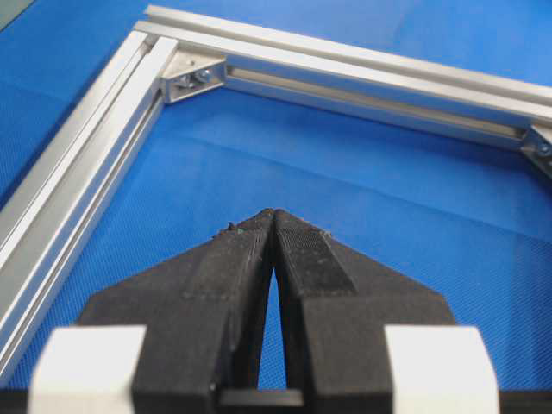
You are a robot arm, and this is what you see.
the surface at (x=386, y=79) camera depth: 12.2 inches
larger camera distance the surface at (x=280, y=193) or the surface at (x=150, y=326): The surface at (x=280, y=193)
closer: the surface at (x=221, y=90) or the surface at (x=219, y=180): The surface at (x=219, y=180)
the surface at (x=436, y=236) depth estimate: 10.9 inches
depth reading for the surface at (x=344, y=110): 12.8 inches
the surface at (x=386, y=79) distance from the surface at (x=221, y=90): 3.9 inches
